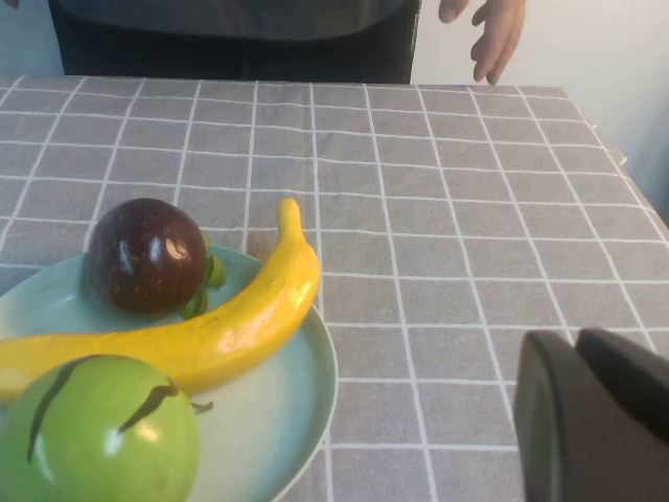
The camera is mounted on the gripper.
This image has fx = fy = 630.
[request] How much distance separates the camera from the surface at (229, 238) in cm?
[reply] 41.5 centimetres
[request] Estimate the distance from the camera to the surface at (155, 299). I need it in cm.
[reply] 33.1 centimetres
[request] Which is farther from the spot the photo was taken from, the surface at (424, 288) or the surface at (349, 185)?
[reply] the surface at (349, 185)
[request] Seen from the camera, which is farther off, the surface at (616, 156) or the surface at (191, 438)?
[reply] the surface at (616, 156)
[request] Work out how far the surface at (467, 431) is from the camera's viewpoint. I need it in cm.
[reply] 32.5 centimetres
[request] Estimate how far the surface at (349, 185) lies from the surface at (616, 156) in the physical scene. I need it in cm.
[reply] 25.2 centimetres
